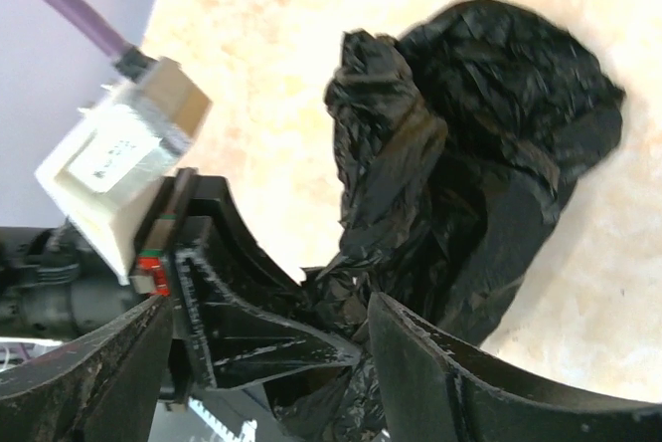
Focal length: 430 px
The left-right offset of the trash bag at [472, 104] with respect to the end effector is 5.7 in to the right.
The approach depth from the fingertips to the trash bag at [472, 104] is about 7.9 in.
